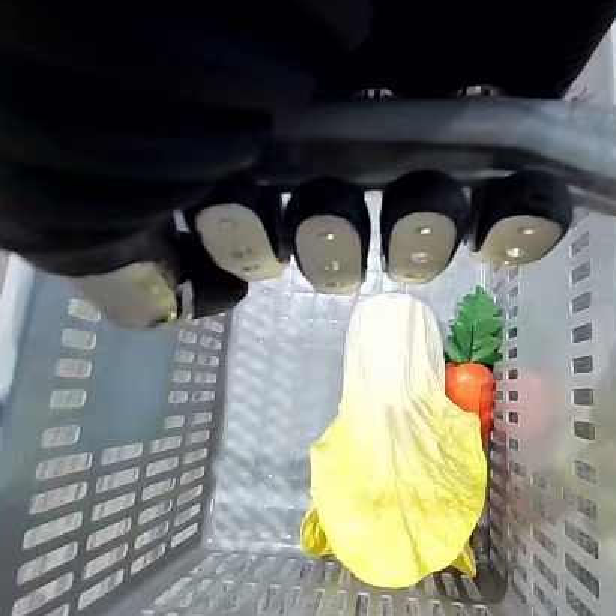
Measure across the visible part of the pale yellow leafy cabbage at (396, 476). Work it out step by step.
Actual size ≈ 19.9 cm
Endpoints: (387, 588), (413, 297)
Apparent size = √((413 - 387)² + (588 - 297)²) = 292 px
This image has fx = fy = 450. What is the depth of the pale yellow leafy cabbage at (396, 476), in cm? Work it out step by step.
Distance from the camera = focal length · actual size / apparent size = 450 · 19.9 / 292 = 30.7 cm
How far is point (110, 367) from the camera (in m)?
0.25
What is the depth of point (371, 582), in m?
0.27
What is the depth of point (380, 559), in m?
0.27
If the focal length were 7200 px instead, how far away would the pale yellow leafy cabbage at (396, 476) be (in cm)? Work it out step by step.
Distance from the camera = focal length · actual size / apparent size = 7200 · 19.9 / 292 = 490.7 cm
